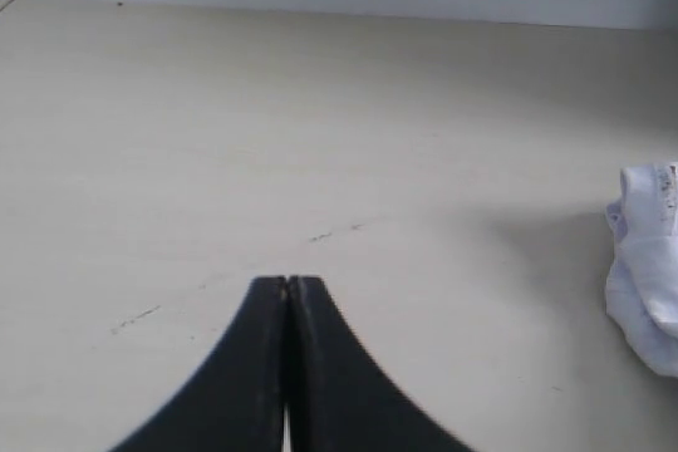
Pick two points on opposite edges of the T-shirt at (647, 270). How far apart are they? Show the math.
True size ≈ 9.9 cm
Endpoints: (647, 165), (647, 365)
Size in pixels = 365 - 165 = 200 px
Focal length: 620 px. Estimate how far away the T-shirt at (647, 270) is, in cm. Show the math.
Distance = focal length × true size / size in pixels = 620 × 9.9 / 200 = 30.7 cm
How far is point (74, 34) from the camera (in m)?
0.613
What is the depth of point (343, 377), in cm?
8.1
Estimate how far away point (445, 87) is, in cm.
53.7
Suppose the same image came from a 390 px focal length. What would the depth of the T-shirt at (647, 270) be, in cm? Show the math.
Distance = focal length × true size / size in pixels = 390 × 9.9 / 200 = 19.3 cm
